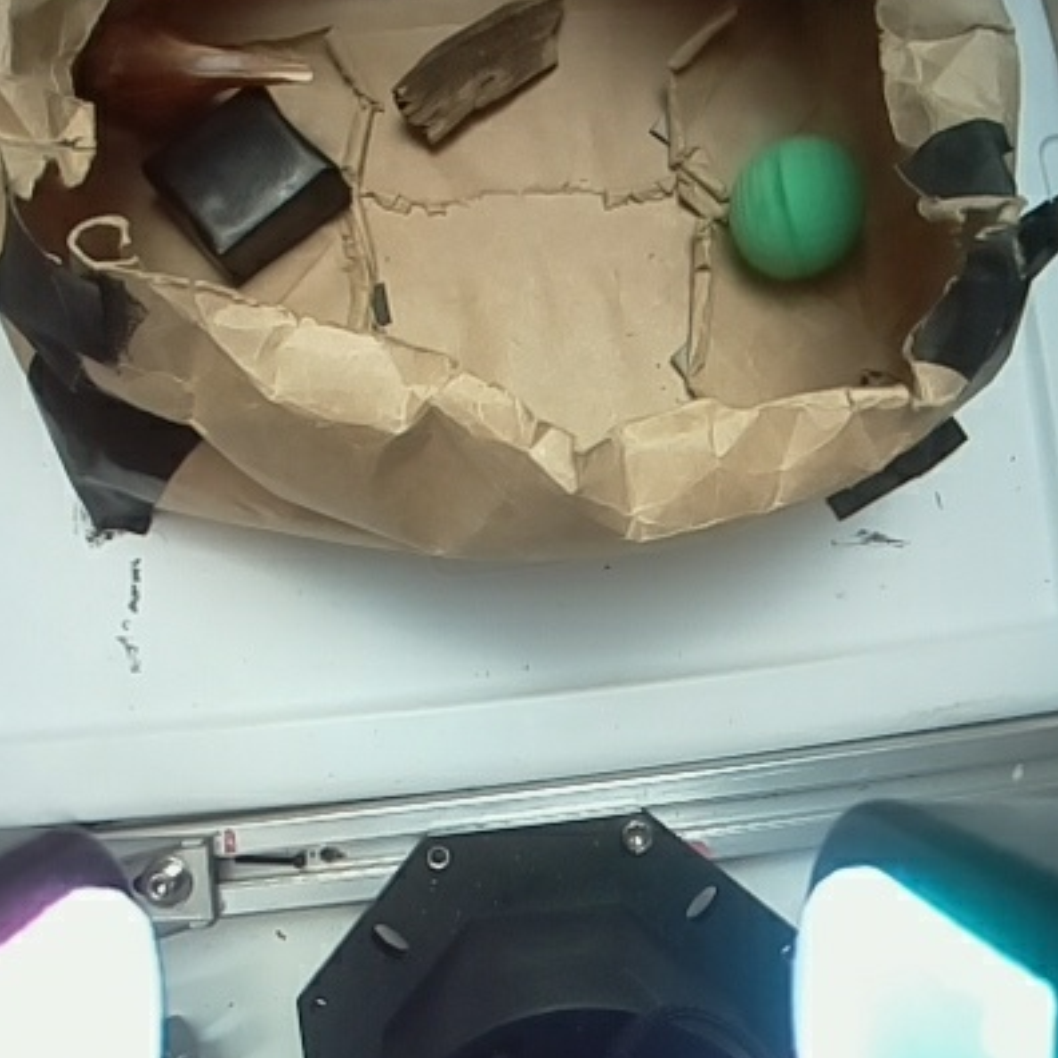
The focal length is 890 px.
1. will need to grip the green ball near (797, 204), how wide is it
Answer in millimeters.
39 millimeters
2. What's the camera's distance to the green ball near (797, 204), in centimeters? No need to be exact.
26 centimeters
